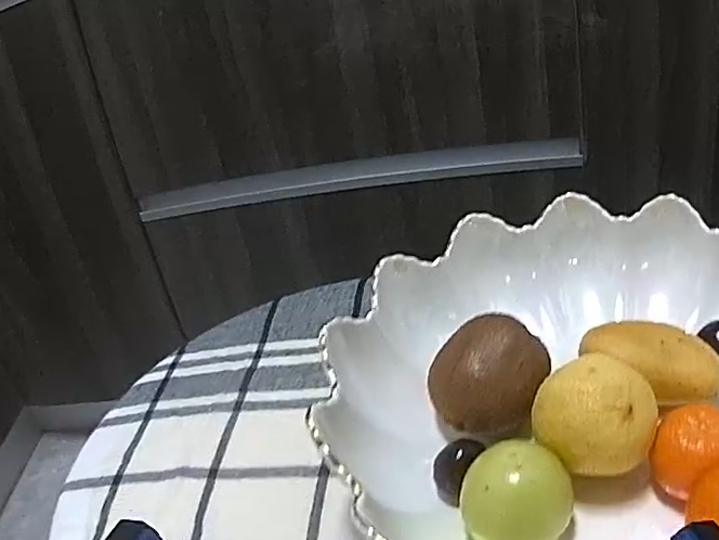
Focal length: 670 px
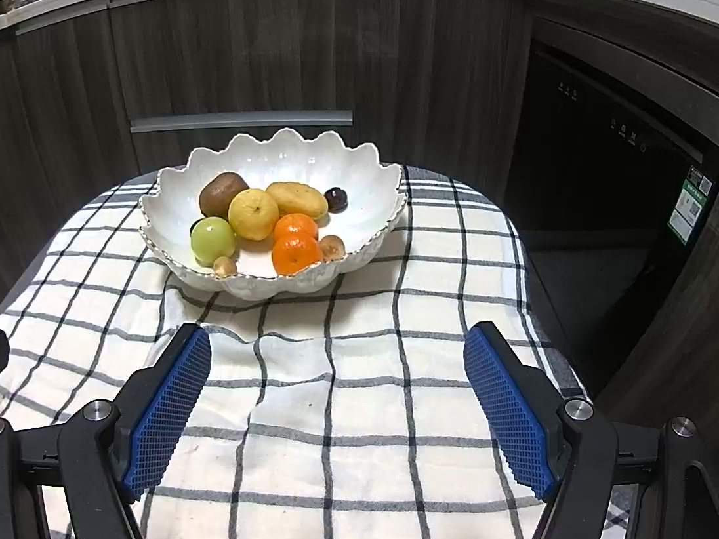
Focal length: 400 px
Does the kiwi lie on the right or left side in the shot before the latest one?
right
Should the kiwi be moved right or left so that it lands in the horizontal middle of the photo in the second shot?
right
